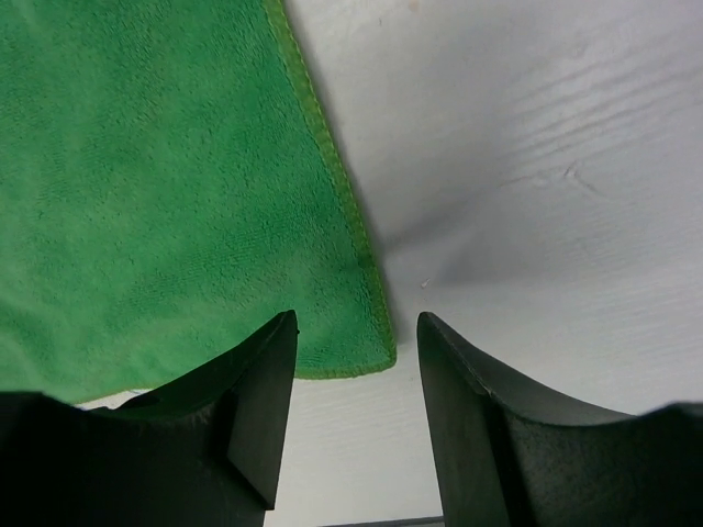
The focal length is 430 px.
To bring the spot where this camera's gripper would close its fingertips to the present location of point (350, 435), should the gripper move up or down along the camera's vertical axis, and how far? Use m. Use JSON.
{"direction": "down", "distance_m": 0.066}

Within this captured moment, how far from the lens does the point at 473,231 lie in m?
0.147

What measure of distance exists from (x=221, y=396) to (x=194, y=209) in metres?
0.105

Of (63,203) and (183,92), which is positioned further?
(63,203)

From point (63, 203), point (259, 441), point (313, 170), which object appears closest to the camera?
point (259, 441)

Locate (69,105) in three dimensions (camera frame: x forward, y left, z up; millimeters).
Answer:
(149, 101, 57)

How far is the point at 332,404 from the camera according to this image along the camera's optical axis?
0.686ft

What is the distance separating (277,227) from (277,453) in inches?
3.12

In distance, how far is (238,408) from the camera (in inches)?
3.12

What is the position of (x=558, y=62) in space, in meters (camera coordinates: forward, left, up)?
(0.117, -0.054, 0.057)

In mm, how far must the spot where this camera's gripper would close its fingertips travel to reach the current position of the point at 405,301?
27

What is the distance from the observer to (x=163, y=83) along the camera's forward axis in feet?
0.455

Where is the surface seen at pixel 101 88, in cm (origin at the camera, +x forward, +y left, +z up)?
(14.3, 8.7, 6.1)

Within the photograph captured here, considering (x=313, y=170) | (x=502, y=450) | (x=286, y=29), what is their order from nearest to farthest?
1. (x=502, y=450)
2. (x=286, y=29)
3. (x=313, y=170)

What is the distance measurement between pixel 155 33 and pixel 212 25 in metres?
0.019

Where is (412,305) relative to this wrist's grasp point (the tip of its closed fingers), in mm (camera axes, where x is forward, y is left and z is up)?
(20, -22, 4)

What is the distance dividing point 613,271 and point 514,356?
0.050 meters

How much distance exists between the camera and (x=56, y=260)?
191mm

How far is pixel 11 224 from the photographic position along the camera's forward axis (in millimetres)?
185

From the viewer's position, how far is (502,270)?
0.154 metres

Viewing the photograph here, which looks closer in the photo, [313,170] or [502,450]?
[502,450]

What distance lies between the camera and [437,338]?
11.5 cm

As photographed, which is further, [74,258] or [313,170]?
[74,258]

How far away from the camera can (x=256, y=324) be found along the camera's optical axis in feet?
0.621

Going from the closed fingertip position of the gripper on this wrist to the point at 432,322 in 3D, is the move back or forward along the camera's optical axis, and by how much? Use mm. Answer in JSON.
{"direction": "back", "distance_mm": 19}

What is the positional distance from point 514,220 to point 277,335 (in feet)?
0.279

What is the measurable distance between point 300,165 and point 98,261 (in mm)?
108
